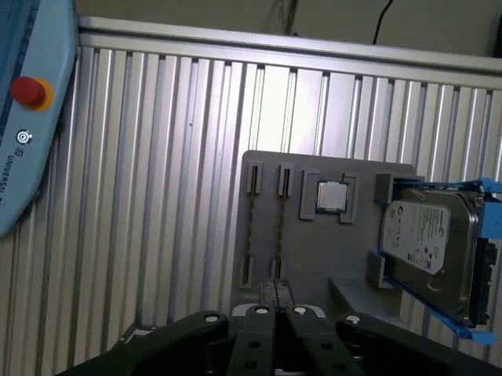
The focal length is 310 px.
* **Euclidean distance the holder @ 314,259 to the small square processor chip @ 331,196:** 8 centimetres.
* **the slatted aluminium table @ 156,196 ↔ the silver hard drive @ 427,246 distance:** 29 centimetres.
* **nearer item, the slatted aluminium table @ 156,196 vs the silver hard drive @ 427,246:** The silver hard drive.
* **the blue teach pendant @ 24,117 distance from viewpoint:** 34 centimetres.
